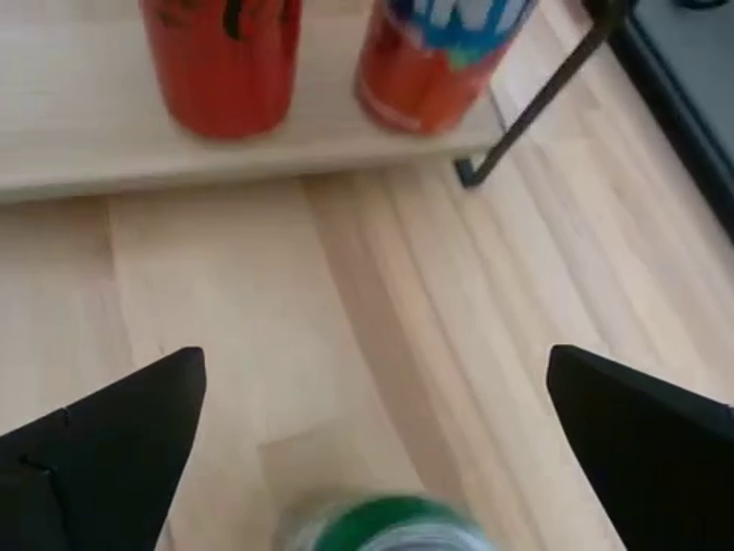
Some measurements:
Input: Would the tool's pointing direction hit within 2.9 cm of the green can at x=386, y=522?
Output: no
Input: How far in front of the tool tip does the red cola can at x=222, y=40 sit along the gripper's axis, ignoring sideways offset?
Output: 10.4 cm
Input: From the wrist camera, does the red cola can at x=222, y=40 show up left or right of the gripper?
Output: left
Input: According to the camera on the gripper, do we move up or down to point at the red cola can at x=222, y=40?
Output: up
